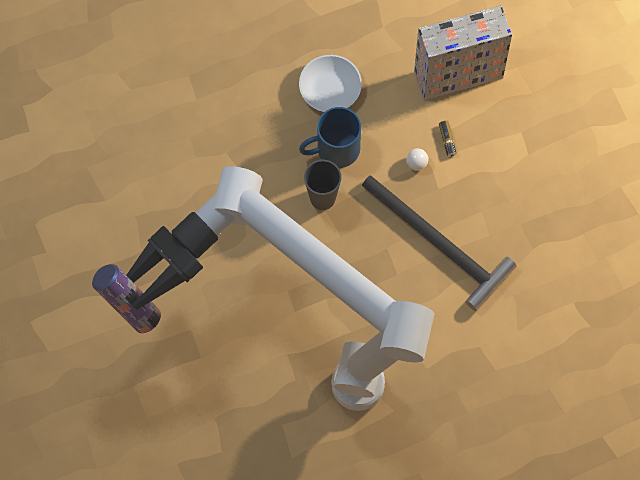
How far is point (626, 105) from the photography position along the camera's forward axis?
3678 mm

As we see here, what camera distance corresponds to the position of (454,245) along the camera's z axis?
357.0 cm

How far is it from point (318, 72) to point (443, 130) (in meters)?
0.257

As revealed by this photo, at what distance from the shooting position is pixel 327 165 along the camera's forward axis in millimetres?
3543

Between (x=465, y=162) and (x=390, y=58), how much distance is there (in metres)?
0.246

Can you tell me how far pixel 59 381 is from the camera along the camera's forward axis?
351.5 cm

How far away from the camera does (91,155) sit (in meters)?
3.651

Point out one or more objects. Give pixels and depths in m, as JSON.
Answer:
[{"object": "battery", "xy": [447, 138], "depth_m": 3.639}, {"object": "ball", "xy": [417, 159], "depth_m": 3.605}]

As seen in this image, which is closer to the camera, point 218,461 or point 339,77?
point 218,461

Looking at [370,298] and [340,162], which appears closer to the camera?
[370,298]

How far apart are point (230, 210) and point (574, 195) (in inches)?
26.93

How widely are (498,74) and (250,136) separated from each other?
0.468 meters

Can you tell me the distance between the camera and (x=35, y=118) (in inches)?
144.69

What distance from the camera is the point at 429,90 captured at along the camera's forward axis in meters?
3.645

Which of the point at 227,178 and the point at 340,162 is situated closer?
the point at 227,178

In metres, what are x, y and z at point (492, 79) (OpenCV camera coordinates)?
(0.317, -0.295, 3.684)

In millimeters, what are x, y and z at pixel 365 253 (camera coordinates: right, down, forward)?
(81, 24, 3588)

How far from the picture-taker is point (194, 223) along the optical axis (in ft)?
10.878
